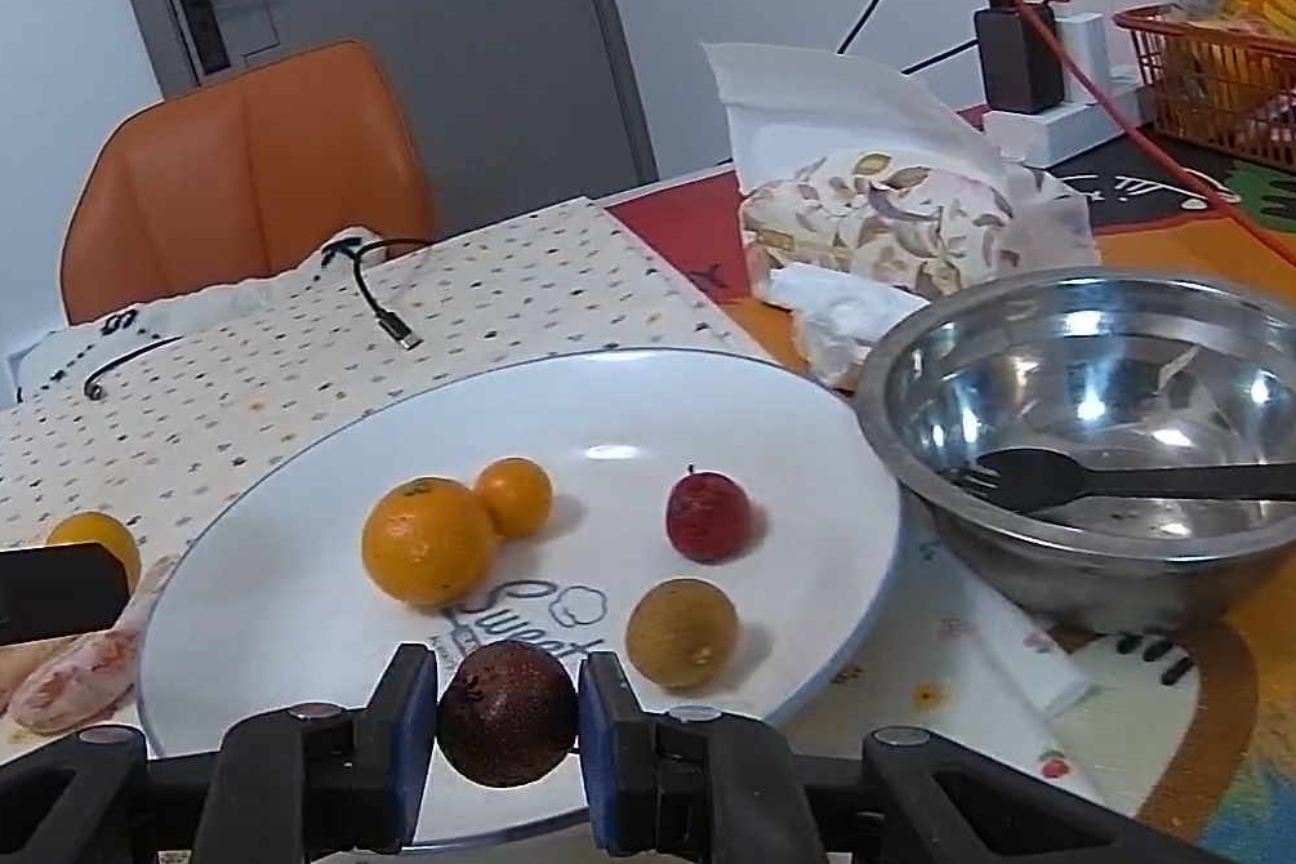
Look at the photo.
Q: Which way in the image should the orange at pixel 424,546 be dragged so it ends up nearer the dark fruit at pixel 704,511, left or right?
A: Right
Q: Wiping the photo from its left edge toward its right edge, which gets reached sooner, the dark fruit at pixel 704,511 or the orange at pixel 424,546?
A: The orange
